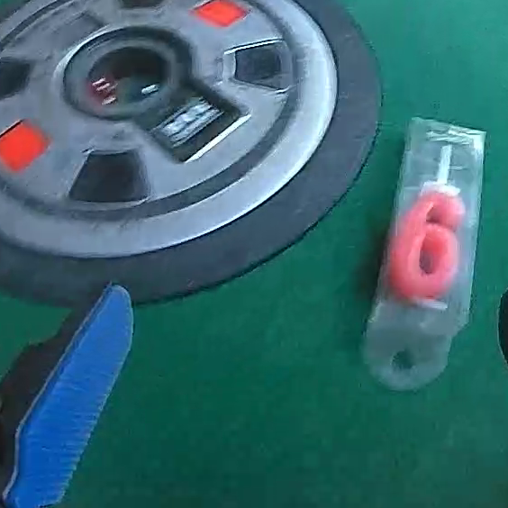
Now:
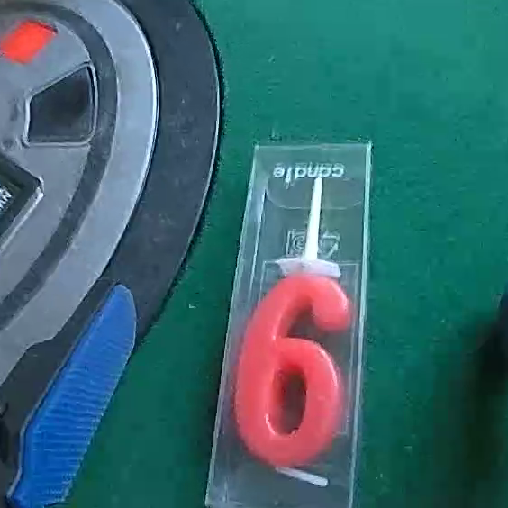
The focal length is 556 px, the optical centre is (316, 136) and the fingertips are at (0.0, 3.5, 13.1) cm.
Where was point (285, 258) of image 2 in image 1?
[433, 182]
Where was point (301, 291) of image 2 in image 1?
[438, 200]
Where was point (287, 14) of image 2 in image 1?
[420, 49]
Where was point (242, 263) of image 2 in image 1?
[405, 179]
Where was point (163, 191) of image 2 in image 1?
[340, 135]
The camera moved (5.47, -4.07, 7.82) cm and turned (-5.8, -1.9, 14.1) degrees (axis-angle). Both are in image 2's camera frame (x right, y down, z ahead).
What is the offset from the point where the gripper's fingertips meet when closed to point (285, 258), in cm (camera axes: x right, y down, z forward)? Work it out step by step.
Match in image 1: (433, 182)
Lens distortion: small
Corrected for the turn = (433, 182) rotated by (5.8, 1.9, -14.1) degrees = (453, 94)
Disparity in x = 453 - 285 = 168 px
Pixels from centre = 453 - 316 = 137 px
Depth = (focal length * move right - pixels from centre * move ahead) / disparity = (556 * 5.47 - 137 * 7.82) / 168 = (3041.32 - 1071.34) / 168 = 1969.98 / 168 = 11.7 cm
Right of the camera = (x - centre x) * depth / focal length = (285 - 316) * 11.7 / 556 = -0.7 cm
Down from the camera = (y - centre y) * depth / focal length = (258 - 136) * 11.7 / 556 = 2.6 cm
Offset = (right, down, depth) - fingertips = (-0.7, 2.6, 11.7) - (0.0, 3.5, 13.1) = (-0.7, -0.9, -1.4) cm
Would the fingertips close on that exact spot? maybe
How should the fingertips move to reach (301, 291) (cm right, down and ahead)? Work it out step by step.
Match in image 1: (438, 200)
Lens distortion: small
Corrected for the turn = (438, 200) rotated by (5.8, 1.9, -14.1) degrees = (462, 110)
Disparity in y = 110 - 291 = -181 px
Pixels from centre = 110 - 136 = -26 px
Depth = (focal length * move down - pixels from centre * move ahead) / disparity = (556 * (-4.07) - (-26) * 7.82) / (-181) = (-2262.92 - (-203.32)) / (-181) = -2059.6 / (-181) = 11.4 cm
Right of the camera = (x - centre x) * depth / focal length = (301 - 316) * 11.4 / 556 = -0.3 cm
Down from the camera = (y - centre y) * depth / focal length = (291 - 136) * 11.4 / 556 = 3.2 cm
Offset = (right, down, depth) - fingertips = (-0.3, 3.2, 11.4) - (0.0, 3.5, 13.1) = (-0.3, -0.3, -1.7) cm
Would the fingertips close on that exact spot? yes
